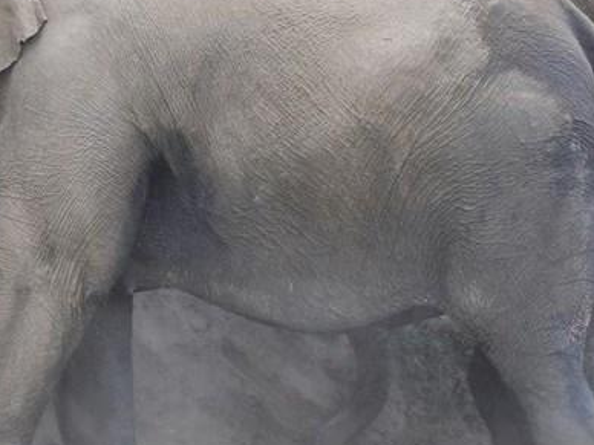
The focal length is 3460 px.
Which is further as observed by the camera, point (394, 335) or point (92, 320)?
point (394, 335)

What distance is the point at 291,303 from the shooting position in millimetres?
14514

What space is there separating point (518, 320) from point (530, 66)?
1.02 meters

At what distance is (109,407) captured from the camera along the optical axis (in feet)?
49.0

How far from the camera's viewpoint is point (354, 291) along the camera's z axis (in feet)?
47.3

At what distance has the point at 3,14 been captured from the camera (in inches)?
551

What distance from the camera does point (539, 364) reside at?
1382 centimetres

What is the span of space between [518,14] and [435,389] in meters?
5.74

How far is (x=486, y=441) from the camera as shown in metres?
19.2

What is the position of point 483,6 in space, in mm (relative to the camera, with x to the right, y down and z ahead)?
(757, -878, 14068)

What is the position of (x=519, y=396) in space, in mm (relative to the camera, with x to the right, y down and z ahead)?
(902, 706, 14040)

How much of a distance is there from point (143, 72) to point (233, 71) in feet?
1.26

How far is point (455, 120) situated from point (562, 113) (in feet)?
1.40

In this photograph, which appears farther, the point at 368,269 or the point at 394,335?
the point at 394,335

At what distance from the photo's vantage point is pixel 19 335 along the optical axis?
13.5 meters

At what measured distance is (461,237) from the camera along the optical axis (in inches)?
546

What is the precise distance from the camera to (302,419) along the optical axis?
18.3m

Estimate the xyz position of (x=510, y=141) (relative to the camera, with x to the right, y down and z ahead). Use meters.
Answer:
(0.85, -0.32, 13.73)

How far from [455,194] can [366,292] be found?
2.52ft

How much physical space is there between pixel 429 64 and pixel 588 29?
1.02 metres
